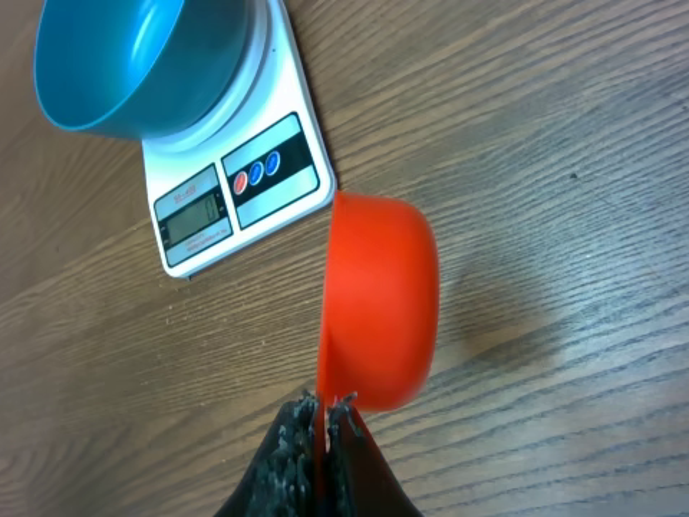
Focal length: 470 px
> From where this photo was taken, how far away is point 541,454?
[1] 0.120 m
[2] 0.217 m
[2] 0.217 m
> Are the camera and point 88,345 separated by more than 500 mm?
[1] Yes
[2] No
[2] No
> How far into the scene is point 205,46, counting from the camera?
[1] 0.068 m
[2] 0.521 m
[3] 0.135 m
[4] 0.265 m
[4] 0.265 m
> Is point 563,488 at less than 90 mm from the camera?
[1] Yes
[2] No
[2] No
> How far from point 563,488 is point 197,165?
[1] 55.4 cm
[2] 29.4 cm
[2] 29.4 cm
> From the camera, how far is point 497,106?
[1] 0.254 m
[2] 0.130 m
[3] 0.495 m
[1] 0.254 m
